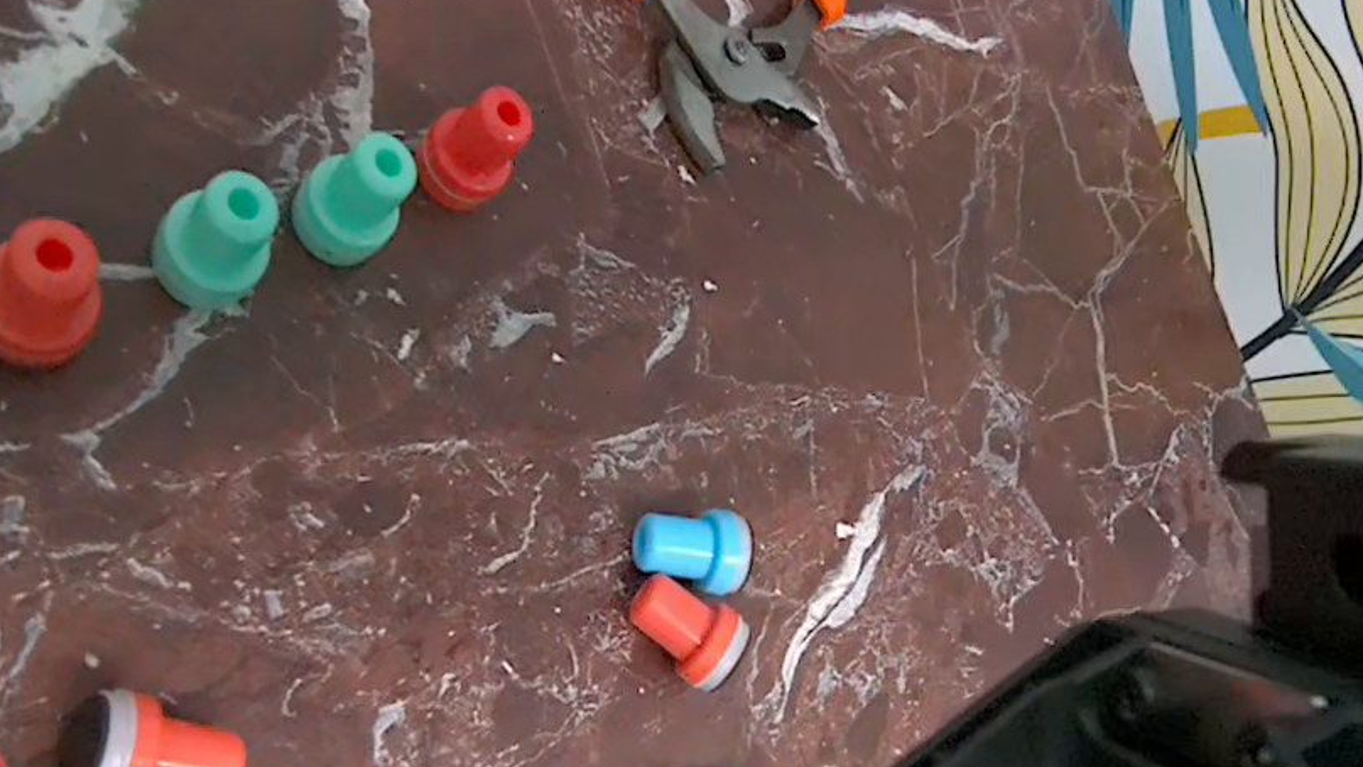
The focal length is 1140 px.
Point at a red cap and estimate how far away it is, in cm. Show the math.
Location: (43, 277)
Edges: (36, 220), (36, 369)
Size in the image = 369 - 220 = 149 px
True size ≈ 3.5 cm
Distance = focal length * true size / size in the image = 1140 * 3.5 / 149 = 26.8 cm
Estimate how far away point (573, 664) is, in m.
0.353
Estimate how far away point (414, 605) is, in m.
0.326
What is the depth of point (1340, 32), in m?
0.636
